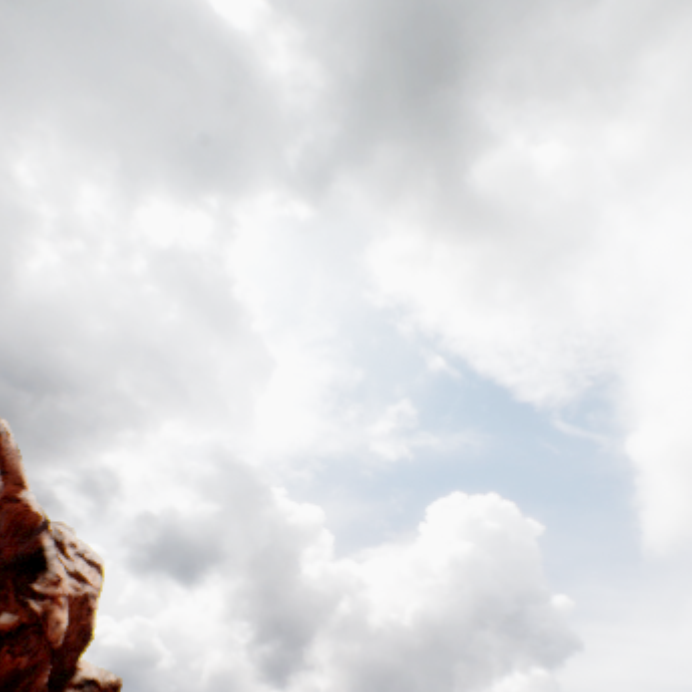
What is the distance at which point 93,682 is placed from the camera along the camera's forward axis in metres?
13.7

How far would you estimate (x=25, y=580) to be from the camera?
1232cm

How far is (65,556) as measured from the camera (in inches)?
592

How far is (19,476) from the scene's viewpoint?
11966mm

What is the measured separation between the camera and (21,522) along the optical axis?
11.8 metres

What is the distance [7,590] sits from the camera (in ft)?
38.2

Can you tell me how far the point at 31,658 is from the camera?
1147cm

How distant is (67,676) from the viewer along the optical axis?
1320cm
